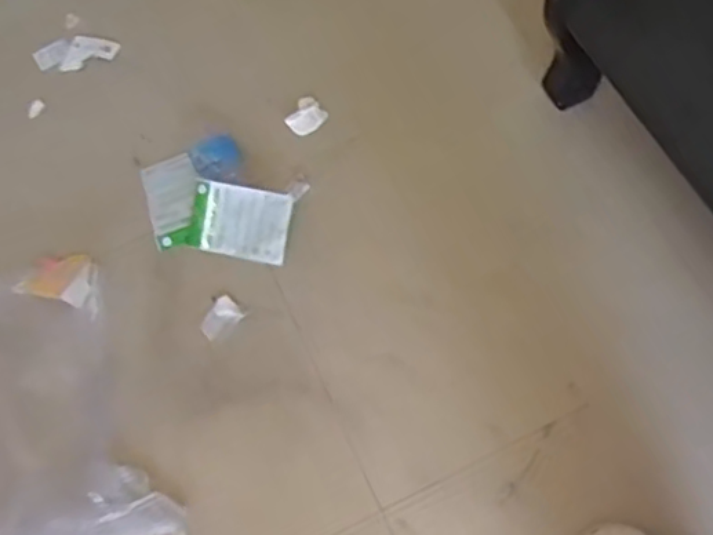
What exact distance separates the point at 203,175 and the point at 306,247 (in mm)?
215

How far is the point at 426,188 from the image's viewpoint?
53.28 inches

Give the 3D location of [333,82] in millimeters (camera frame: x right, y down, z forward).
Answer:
(-42, -334, 1409)

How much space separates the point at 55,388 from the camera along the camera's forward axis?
1.23m

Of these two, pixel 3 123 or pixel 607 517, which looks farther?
pixel 3 123

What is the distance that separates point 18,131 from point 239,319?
0.56m

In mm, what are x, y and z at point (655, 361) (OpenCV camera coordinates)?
(460, 145, 1176)

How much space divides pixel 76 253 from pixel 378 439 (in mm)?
591

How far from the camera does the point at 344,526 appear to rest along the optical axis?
1105mm

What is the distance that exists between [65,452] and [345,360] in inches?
17.27

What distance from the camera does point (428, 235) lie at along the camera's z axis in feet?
4.36

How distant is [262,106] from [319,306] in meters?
0.39

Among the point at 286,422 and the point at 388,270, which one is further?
the point at 388,270

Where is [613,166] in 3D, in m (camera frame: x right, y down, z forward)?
(0.428, -0.169, 1.282)

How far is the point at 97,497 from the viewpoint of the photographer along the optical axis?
1153 millimetres

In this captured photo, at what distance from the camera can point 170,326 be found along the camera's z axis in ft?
4.12

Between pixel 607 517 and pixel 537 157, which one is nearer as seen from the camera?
pixel 607 517

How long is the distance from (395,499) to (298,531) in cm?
14.3

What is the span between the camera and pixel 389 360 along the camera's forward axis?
4.052ft

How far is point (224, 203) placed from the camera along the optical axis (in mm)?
1291

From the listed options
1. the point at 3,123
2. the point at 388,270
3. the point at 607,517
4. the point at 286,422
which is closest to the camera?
the point at 607,517

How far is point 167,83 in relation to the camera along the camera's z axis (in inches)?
56.81

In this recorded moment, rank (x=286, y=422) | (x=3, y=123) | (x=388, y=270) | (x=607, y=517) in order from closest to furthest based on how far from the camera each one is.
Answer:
1. (x=607, y=517)
2. (x=286, y=422)
3. (x=388, y=270)
4. (x=3, y=123)
